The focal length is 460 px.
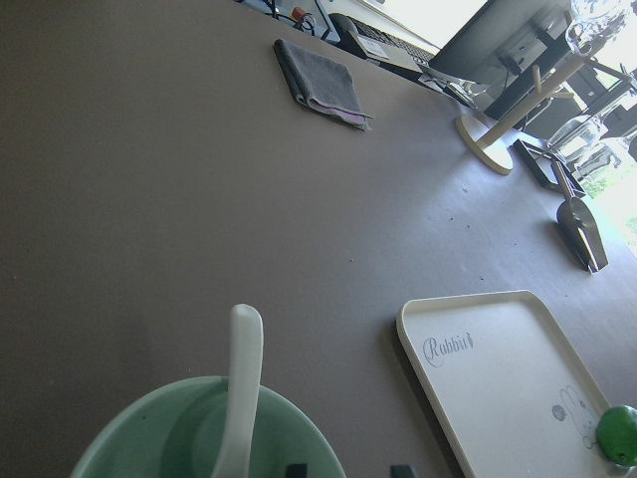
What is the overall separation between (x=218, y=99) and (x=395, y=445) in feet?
1.165

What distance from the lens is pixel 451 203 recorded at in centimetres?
65.6

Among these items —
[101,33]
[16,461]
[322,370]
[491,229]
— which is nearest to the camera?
[16,461]

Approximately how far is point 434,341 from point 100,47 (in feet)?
1.313

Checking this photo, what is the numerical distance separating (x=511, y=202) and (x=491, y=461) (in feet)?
1.759

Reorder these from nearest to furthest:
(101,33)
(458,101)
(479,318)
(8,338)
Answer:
(8,338) < (101,33) < (479,318) < (458,101)

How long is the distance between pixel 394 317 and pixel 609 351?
449 millimetres

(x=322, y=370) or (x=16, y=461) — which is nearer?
(x=16, y=461)

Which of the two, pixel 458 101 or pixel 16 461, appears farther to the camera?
pixel 458 101

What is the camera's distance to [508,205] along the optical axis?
794 mm

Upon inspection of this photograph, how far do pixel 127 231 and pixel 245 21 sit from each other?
41.5cm

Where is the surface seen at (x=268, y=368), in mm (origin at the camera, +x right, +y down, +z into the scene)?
(-34, 85, 311)

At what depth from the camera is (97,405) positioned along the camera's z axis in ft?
0.776

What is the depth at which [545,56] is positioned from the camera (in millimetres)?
977

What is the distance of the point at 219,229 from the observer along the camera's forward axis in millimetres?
360

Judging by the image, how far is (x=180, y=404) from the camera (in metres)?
0.214

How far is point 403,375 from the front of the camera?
386mm

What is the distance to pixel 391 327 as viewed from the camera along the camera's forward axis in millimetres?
415

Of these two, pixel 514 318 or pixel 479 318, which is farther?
pixel 514 318

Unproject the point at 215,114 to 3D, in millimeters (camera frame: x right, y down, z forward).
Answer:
(-100, -123, 447)

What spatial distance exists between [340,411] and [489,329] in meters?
0.250

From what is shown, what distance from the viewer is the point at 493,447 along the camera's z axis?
395 mm

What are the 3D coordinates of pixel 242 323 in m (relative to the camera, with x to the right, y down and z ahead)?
(-0.037, 0.040, 0.225)
